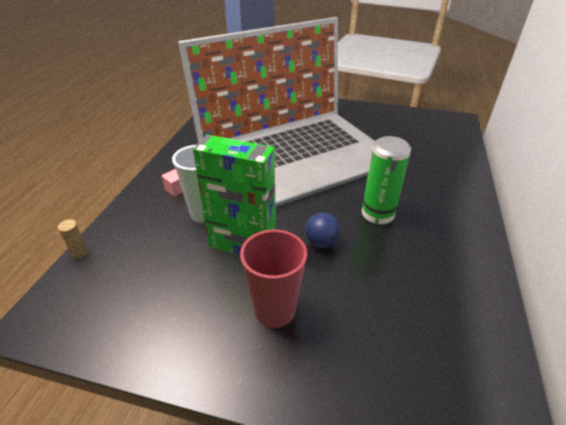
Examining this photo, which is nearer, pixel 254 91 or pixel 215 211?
pixel 215 211

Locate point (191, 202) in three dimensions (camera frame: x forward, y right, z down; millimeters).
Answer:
(612, -141, -16)

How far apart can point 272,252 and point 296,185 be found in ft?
0.77

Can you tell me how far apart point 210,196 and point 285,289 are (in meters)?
0.17

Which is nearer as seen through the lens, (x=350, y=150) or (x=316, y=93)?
(x=350, y=150)

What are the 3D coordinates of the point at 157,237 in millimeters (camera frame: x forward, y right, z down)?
(615, -194, 39)

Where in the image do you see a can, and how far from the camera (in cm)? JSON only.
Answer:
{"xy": [385, 179], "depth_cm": 57.9}

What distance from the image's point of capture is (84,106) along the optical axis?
7.608 feet

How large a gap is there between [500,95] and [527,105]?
190 millimetres

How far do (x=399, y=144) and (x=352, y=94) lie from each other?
79.20 inches

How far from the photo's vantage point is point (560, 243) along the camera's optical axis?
0.52 m

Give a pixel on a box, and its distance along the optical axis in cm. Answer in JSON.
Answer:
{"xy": [235, 189], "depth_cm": 50.8}

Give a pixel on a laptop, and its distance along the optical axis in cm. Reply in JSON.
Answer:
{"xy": [279, 102], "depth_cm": 82.2}

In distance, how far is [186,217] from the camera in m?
0.65

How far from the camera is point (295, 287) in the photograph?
44.7cm

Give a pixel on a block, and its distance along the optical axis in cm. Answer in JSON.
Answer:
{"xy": [172, 183], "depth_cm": 67.7}

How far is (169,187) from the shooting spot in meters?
0.69

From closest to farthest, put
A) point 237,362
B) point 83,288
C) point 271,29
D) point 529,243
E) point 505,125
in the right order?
1. point 237,362
2. point 83,288
3. point 529,243
4. point 271,29
5. point 505,125

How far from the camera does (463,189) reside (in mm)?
712

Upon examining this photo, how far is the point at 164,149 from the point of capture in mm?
813

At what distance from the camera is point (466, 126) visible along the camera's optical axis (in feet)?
2.92
